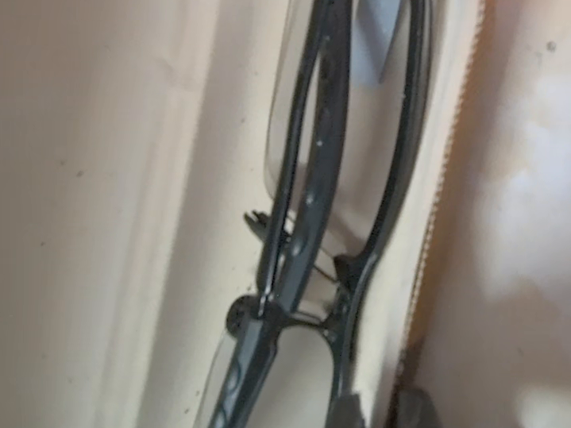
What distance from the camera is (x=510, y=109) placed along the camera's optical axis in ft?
0.298

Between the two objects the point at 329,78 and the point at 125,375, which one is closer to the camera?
the point at 329,78

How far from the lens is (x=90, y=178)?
0.114 meters

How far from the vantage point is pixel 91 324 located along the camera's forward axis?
4.85 inches

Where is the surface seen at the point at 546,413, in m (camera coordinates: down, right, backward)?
(0.031, 0.045, -0.090)

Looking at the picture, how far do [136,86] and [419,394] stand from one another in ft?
0.259

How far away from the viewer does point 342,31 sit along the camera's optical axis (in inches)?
3.87

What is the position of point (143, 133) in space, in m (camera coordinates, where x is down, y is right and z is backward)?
(-0.017, -0.029, -0.119)

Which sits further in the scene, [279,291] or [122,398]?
[122,398]

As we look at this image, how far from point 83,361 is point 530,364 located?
0.293 feet

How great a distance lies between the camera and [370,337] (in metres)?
0.102

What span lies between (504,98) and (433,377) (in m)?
0.052

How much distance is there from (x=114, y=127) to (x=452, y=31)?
0.229ft

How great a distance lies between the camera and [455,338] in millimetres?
100

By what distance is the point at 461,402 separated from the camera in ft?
0.329

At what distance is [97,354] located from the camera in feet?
0.412

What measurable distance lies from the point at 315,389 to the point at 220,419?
2.0 cm

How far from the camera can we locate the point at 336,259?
0.107 metres

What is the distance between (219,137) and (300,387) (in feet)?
0.169

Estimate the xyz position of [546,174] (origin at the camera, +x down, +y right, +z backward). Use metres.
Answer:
(-0.006, 0.046, -0.087)

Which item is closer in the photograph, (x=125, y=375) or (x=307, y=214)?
(x=307, y=214)
